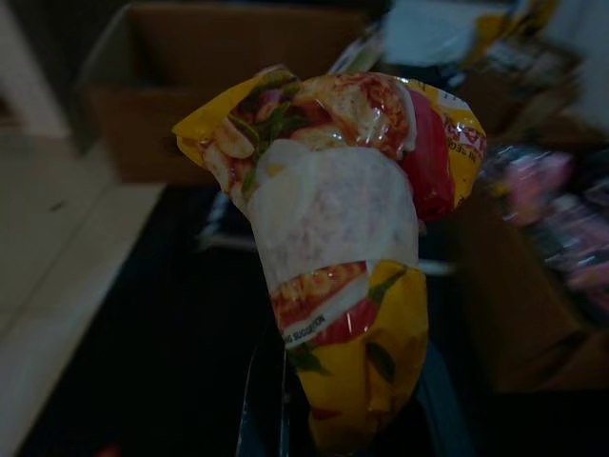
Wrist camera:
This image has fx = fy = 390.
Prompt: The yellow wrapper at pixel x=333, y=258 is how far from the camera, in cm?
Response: 6.1cm

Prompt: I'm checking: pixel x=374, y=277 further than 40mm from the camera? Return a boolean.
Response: true

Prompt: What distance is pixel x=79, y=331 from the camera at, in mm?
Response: 868mm

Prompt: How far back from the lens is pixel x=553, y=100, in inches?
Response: 40.7in

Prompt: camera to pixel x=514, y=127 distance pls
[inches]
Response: 44.0in

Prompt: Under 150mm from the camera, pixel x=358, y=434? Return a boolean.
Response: true

